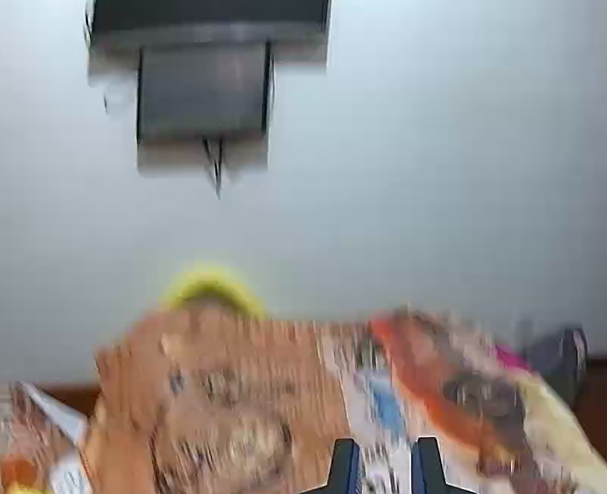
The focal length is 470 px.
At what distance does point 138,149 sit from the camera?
1390 millimetres

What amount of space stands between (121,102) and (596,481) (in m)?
1.546

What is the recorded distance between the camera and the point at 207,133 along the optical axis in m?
1.346

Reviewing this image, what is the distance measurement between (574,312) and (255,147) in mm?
1476

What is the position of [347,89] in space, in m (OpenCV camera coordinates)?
(0.123, -0.510, 1.439)

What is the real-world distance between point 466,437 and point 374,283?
37.51 inches

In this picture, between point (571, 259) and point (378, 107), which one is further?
point (571, 259)

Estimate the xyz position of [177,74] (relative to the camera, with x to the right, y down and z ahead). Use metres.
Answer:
(-0.387, -0.519, 1.290)

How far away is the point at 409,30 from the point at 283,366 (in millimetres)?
1189

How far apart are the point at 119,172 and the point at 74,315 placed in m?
0.501

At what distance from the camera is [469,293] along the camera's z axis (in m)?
1.662

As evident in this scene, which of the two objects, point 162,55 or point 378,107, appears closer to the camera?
point 162,55

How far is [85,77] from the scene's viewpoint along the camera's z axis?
1.310 meters

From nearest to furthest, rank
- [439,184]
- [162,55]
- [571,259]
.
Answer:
[162,55] → [439,184] → [571,259]

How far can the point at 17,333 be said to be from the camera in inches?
56.54

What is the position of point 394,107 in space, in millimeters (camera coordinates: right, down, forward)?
(282, -468, 1469)

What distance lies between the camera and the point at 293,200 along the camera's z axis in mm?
1499

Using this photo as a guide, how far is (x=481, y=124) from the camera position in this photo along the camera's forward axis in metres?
1.515

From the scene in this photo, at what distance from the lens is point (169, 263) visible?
1.483 meters

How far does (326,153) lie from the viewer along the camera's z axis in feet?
4.846

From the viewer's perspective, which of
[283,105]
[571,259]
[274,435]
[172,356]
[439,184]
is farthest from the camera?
[571,259]

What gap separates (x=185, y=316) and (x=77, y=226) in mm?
793

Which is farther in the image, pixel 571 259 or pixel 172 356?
pixel 571 259
